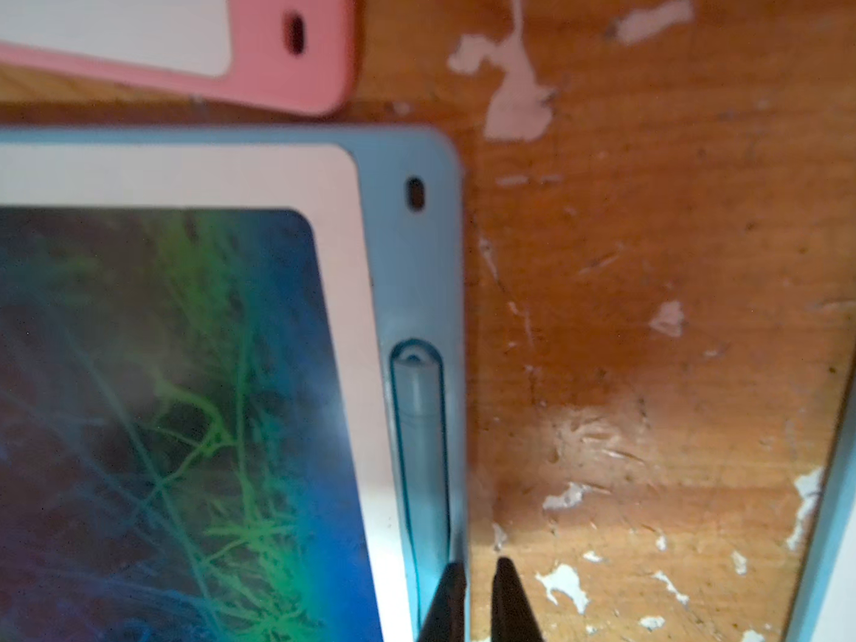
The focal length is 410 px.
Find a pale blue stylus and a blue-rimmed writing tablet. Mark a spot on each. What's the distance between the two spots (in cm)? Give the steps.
Pale blue stylus: at (419, 424), depth ≈ 8.4 cm
Blue-rimmed writing tablet: at (131, 405), depth ≈ 8.6 cm
Offset across the image ≈ 6.1 cm
Depth offset = 8.6 - 8.4 = 0.2 cm
Straight-line distance = √(offset across the image² + depth offset²) = √(6.1² + 0.2²) = 6.1 cm
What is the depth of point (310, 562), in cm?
10.4
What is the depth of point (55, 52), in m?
0.061
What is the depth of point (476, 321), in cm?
7.8
